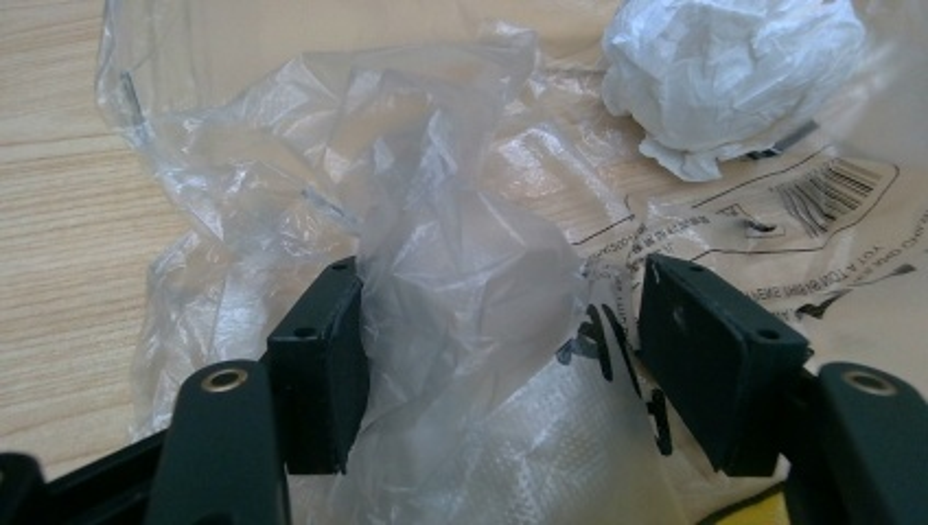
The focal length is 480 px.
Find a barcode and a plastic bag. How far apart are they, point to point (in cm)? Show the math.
Barcode: pixel (830, 191), depth ≈ 11.3 cm
Plastic bag: pixel (729, 68), depth ≈ 11.0 cm
Offset in the image plane ≈ 3.8 cm
Depth offset = 11.3 - 11.0 = 0.3 cm
Straight-line distance = √(offset in the image plane² + depth offset²) = √(3.8² + 0.3²) = 3.8 cm
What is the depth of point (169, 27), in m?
0.167
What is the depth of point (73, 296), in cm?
11.4
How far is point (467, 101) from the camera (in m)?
0.137
